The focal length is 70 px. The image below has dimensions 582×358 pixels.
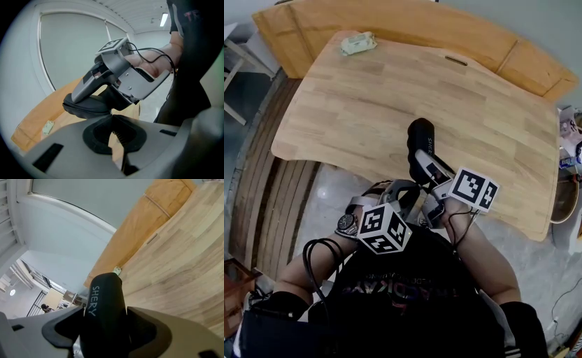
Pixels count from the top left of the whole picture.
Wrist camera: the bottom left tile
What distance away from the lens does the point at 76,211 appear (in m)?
0.618

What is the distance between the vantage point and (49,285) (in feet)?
10.172

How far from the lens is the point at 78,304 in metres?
1.867

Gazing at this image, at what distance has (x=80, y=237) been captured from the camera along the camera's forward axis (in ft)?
2.525

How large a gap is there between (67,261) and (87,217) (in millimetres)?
814

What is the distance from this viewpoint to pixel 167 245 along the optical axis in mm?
374

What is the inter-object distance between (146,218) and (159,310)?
0.610 m

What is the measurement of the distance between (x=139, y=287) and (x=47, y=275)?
2.475 m

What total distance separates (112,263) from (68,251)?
685mm

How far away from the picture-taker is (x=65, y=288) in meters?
2.020

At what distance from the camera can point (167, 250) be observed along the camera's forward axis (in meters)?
0.358

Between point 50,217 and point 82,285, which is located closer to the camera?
point 50,217

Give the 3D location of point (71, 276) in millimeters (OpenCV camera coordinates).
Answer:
(-862, 172, 1421)

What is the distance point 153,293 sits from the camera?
0.312m

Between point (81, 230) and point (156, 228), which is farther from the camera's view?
point (81, 230)

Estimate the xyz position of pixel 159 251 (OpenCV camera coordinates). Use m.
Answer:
(0.290, -0.099, 0.410)

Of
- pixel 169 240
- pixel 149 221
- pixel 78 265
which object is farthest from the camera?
pixel 78 265
